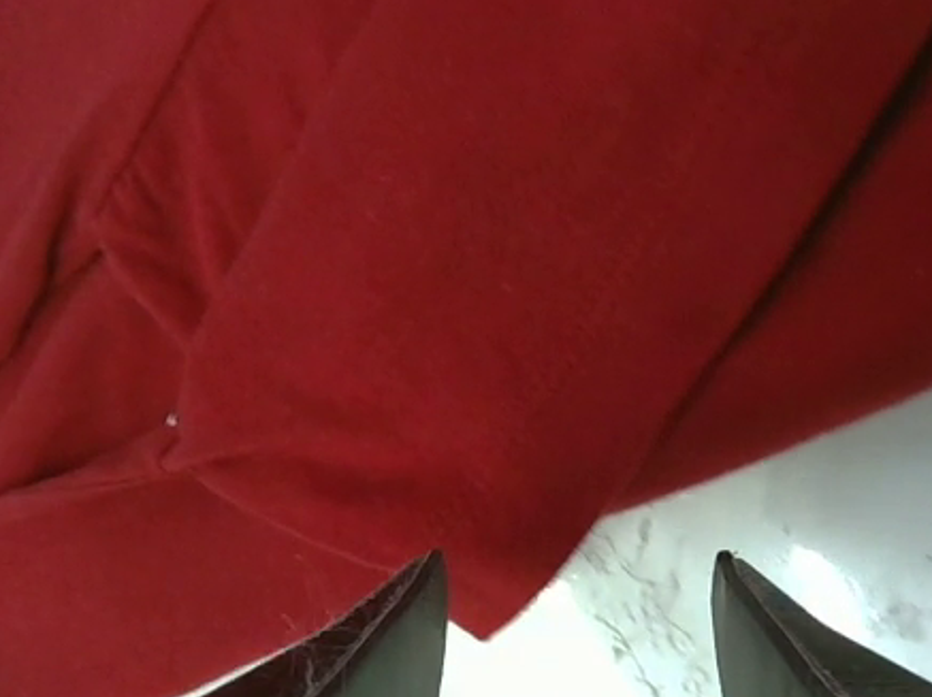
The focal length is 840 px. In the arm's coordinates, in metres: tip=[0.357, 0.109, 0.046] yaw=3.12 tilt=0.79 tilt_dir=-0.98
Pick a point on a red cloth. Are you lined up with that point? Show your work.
Red cloth: pixel (476, 248)
Where the gripper would land if lowered straight down: (658, 526)
Error right in the picture ≈ -0.034 m
Error up in the picture ≈ 0.057 m
Picture right, in the arm's axes = (cos(yaw), sin(yaw)) = (cos(3.12), sin(3.12)) = (-1.000, 0.022)
Picture up, in the arm's axes = (-sin(yaw), cos(yaw)) = (-0.022, -1.000)
Move = error right × picture right + error up × picture up = -0.034 × (-1.000, 0.022) + 0.057 × (-0.022, -1.000) = (0.033, -0.058) m
Goal = tip + move = (0.357, 0.109) + (0.033, -0.058) = (0.390, 0.051) m
Length of the move = √(0.033² + (-0.058)²) = 0.067 m
Lined up (within 0.02 m)? 0.067 ≥ 0.02, so no
